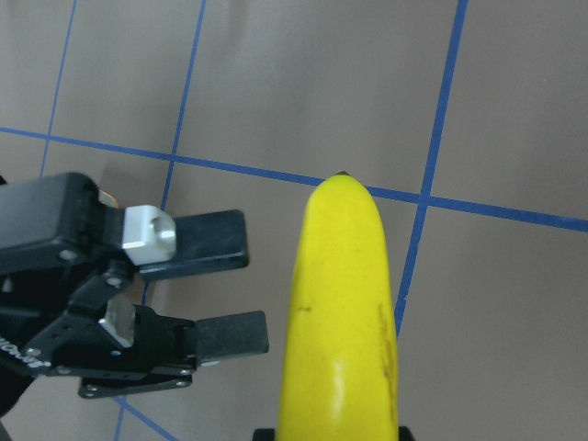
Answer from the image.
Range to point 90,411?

726 millimeters

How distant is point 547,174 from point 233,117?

395 millimeters

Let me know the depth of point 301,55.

542 millimeters

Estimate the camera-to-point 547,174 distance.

380 millimeters

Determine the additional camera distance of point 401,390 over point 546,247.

60 millimeters

